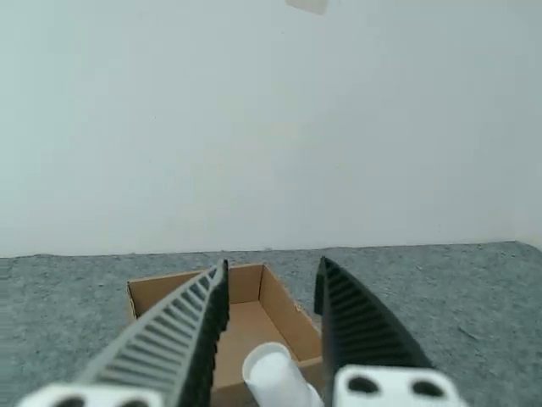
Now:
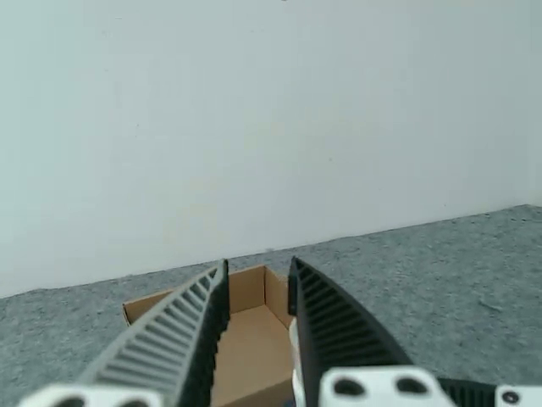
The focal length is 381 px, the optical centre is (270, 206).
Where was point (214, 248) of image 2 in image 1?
[212, 240]
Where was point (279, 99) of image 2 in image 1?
[300, 108]
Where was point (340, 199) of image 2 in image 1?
[343, 211]
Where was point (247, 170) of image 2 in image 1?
[259, 171]
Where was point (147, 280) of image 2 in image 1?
[149, 260]
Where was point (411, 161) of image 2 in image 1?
[415, 184]
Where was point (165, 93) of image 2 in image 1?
[193, 87]
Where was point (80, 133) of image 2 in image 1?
[107, 113]
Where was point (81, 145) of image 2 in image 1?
[106, 124]
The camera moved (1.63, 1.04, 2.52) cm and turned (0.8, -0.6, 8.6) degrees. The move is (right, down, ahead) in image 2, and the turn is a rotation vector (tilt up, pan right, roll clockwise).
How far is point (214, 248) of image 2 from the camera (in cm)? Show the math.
In image 1: (212, 240)
Lens distortion: small
Corrected for the turn = (212, 240) rotated by (-0.8, 0.6, -8.6) degrees = (222, 253)
Disparity in x = 222 − 214 = 8 px, too small to triangulate
Estimated depth ≈ 65.0 cm
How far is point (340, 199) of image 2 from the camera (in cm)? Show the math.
In image 1: (343, 211)
Lens distortion: small
Corrected for the turn = (343, 211) rotated by (-0.8, 0.6, -8.6) degrees = (347, 205)
Disparity in x = 347 − 340 = 7 px, too small to triangulate
Estimated depth ≈ 67.8 cm
